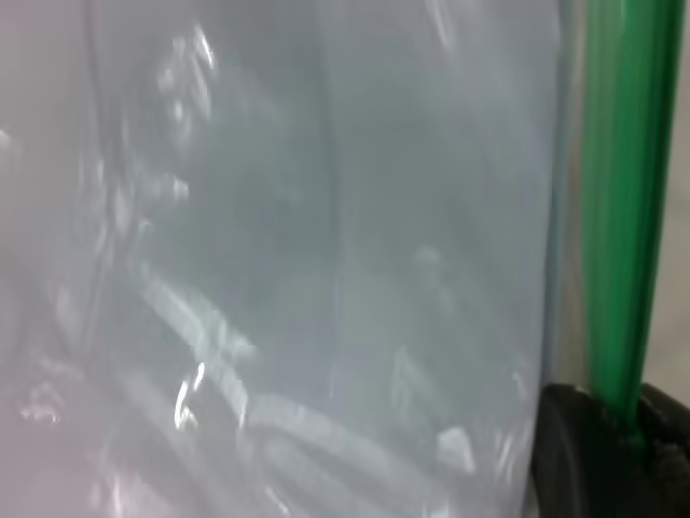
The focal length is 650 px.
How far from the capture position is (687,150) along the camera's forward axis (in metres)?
0.15

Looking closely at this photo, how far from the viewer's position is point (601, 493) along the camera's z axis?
9.2 cm

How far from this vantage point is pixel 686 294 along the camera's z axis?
0.505ft

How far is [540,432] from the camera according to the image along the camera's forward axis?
120 millimetres

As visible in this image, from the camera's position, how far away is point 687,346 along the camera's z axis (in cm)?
15.2

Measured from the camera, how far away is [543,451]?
11.7cm

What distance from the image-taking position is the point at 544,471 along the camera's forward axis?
0.12 m
